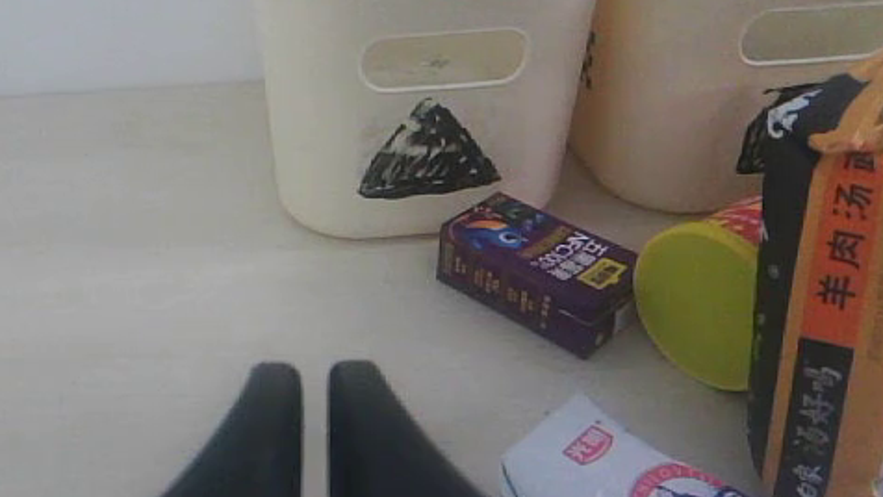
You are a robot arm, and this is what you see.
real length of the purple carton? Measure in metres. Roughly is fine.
0.09 metres
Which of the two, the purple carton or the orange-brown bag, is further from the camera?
the purple carton
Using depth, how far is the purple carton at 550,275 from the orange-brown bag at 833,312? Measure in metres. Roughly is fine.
0.14 metres
